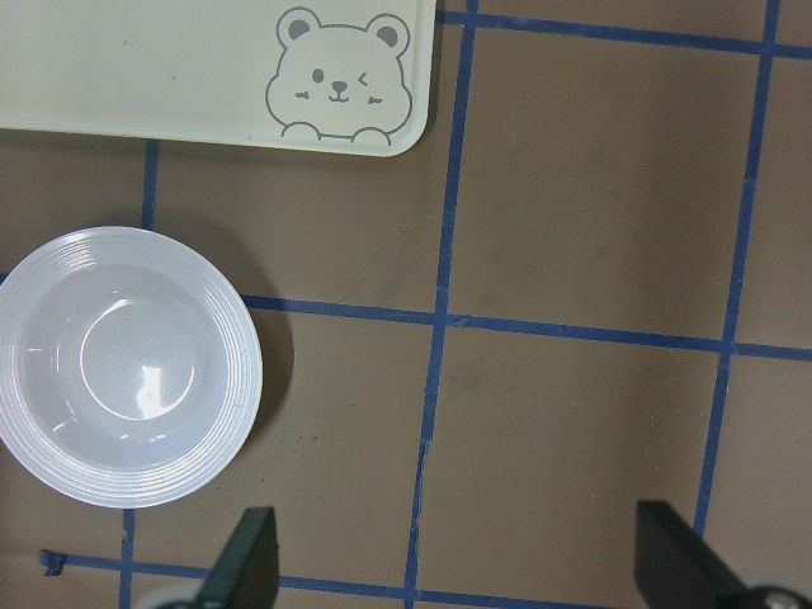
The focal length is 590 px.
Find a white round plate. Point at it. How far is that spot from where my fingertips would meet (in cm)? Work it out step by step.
Where the fingertips would meet: at (451, 517), depth ~ 16.0 cm
White round plate: at (126, 364), depth ~ 48.8 cm
Forward = object depth - fingertip depth = 48.8 - 16.0 = 32.8 cm
Right of the fingertips ~ -24.5 cm
Down from the fingertips ~ -0.8 cm
Total distance = sqrt(forward**2 + right**2 + down**2) = sqrt(32.8**2 + (-24.5)**2 + (-0.8)**2) = 40.9 cm
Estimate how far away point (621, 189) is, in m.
0.477
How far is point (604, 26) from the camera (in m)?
0.466
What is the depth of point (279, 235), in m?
0.483
